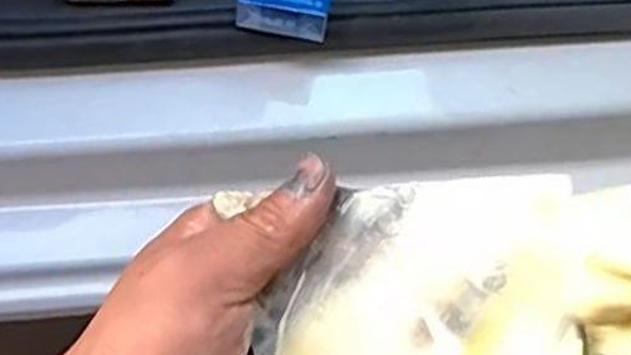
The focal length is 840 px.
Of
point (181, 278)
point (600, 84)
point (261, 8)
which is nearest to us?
point (181, 278)

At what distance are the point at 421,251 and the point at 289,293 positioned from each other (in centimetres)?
5.2

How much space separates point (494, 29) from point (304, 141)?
5.83 inches

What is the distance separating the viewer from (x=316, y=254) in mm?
320

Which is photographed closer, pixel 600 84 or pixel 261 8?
pixel 261 8

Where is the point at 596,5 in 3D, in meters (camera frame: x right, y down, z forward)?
(0.188, -0.117, 0.573)

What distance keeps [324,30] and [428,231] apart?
23.1cm

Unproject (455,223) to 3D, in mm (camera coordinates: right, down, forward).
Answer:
(50, 16, 311)

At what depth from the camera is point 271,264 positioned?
0.304 m

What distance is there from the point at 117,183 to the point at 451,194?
28.0cm

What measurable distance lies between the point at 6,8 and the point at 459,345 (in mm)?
365

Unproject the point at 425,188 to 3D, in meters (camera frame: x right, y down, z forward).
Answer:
(0.040, 0.004, 0.313)

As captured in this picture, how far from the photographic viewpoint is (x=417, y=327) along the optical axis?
307mm

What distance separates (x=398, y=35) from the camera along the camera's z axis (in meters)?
0.540

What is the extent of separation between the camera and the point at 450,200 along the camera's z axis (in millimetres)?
312

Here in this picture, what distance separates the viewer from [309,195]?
309 mm

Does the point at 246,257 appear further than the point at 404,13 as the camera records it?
No

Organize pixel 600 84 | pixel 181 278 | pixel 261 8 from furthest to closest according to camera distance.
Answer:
pixel 600 84 → pixel 261 8 → pixel 181 278

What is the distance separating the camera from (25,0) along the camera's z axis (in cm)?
51.4

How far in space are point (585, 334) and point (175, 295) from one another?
0.450ft

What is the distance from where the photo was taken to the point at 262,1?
502 mm

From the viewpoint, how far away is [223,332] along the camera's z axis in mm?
291

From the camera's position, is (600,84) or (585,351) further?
(600,84)
